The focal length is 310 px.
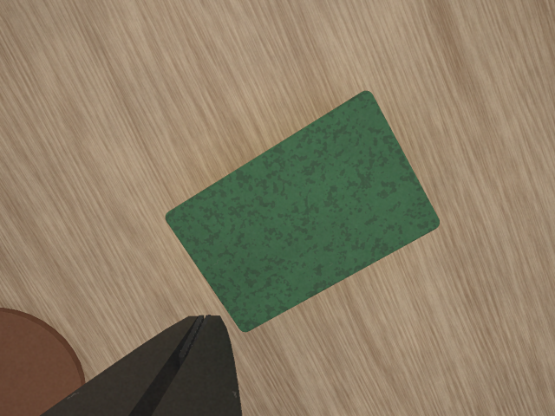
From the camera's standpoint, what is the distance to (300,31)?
0.163 metres

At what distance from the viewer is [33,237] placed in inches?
7.31

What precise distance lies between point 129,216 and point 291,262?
0.102 metres

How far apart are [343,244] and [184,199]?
0.309 ft

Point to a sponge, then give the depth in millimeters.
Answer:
(304, 214), 141 millimeters

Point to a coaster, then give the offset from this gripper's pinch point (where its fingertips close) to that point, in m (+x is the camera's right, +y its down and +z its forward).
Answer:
(34, 365), offset (-0.120, 0.046, 0.054)

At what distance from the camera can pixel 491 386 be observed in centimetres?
19.6

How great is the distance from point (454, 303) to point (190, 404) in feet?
0.548

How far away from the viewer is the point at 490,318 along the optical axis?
0.617 feet

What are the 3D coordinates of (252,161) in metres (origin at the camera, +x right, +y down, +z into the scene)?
(-0.011, -0.020, 0.138)

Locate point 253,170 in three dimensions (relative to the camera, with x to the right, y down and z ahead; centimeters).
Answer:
(-1.1, -1.7, 13.8)

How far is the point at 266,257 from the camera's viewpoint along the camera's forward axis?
0.145 meters

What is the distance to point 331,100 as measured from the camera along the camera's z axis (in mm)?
168

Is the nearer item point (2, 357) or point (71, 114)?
point (71, 114)

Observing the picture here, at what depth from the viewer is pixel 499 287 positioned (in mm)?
184

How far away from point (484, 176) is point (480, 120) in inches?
1.19

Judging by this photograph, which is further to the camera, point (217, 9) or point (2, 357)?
point (2, 357)

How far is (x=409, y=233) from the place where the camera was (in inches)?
5.57
